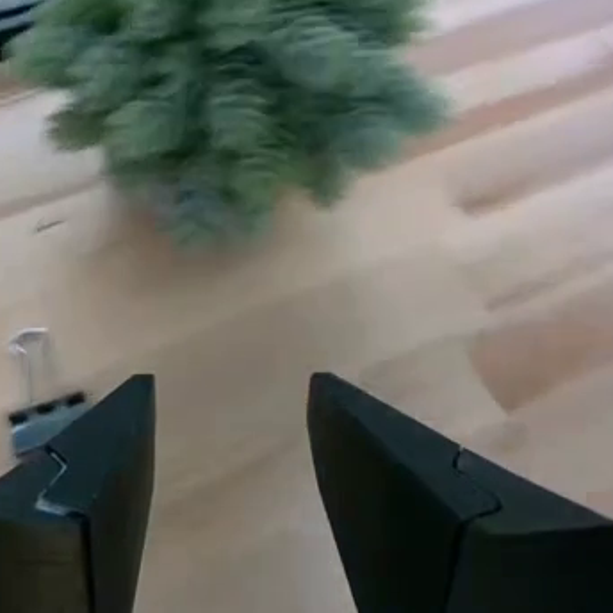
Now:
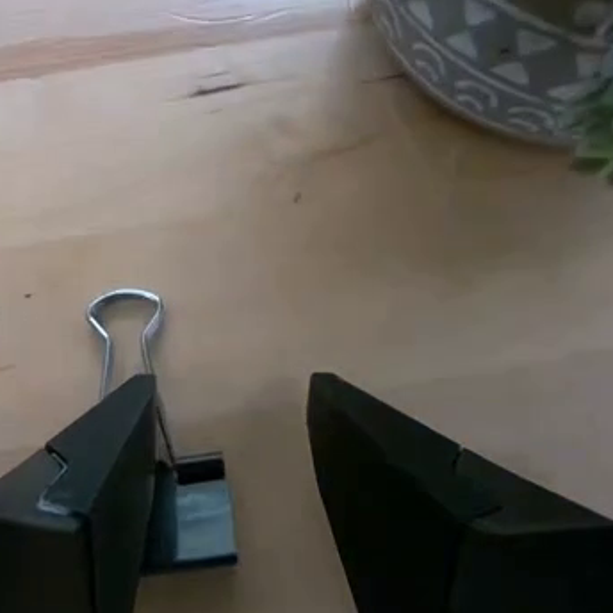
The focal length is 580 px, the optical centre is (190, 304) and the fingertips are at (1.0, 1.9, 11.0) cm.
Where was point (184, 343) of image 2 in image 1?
[61, 349]
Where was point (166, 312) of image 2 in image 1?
[47, 338]
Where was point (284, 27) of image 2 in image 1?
[74, 190]
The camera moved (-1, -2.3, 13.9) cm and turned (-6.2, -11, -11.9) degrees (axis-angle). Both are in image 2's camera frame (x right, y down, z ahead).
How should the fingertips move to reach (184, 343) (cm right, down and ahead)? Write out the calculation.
In image 1: (61, 349)
Lens distortion: small
With the camera's turn undone = (61, 349) rotated by (6.2, 11, 11.9) degrees = (174, 271)
Disparity in y = 271 - 343 = -72 px
Pixels from centre = 271 - 304 = -33 px
Depth = (focal length * move down - pixels from centre * move ahead) / disparity = (580 * (-2.3) - (-33) * 13.9) / (-72) = (-1334 - (-458.7)) / (-72) = -875.3 / (-72) = 12.2 cm
Right of the camera = (x - centre x) * depth / focal length = (184 - 190) * 12.2 / 580 = -0.1 cm
Down from the camera = (y - centre y) * depth / focal length = (343 - 304) * 12.2 / 580 = 0.8 cm
From the fingertips = (right, down, depth) - fingertips = (-0.1, 0.8, 12.2) - (1.0, 1.9, 11.0) = (-1.1, -1.1, 1.2) cm
Between the fingers? maybe
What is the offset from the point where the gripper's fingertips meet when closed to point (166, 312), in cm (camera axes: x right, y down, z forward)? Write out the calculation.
In image 1: (47, 338)
Lens distortion: small
With the camera's turn undone = (47, 338) rotated by (6.2, 11, 11.9) degrees = (163, 257)
Disparity in y = 257 - 312 = -55 px
Pixels from centre = 257 - 304 = -47 px
Depth = (focal length * move down - pixels from centre * move ahead) / disparity = (580 * (-2.3) - (-47) * 13.9) / (-55) = (-1334 - (-653.3)) / (-55) = -680.7 / (-55) = 12.4 cm
Right of the camera = (x - centre x) * depth / focal length = (166 - 190) * 12.4 / 580 = -0.5 cm
Down from the camera = (y - centre y) * depth / focal length = (312 - 304) * 12.4 / 580 = 0.2 cm
From the fingertips = (right, down, depth) - fingertips = (-0.5, 0.2, 12.4) - (1.0, 1.9, 11.0) = (-1.5, -1.7, 1.4) cm
Between the fingers? no
